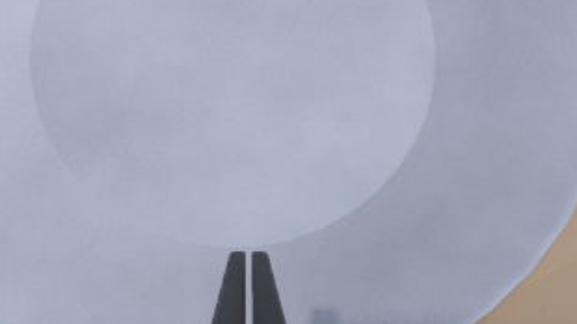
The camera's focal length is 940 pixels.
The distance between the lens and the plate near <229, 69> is 0.256 metres.
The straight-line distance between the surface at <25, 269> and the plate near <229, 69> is 0.082 metres.
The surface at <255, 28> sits 0.251 metres from the camera.
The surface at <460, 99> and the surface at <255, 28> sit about 0.060 metres from each other.
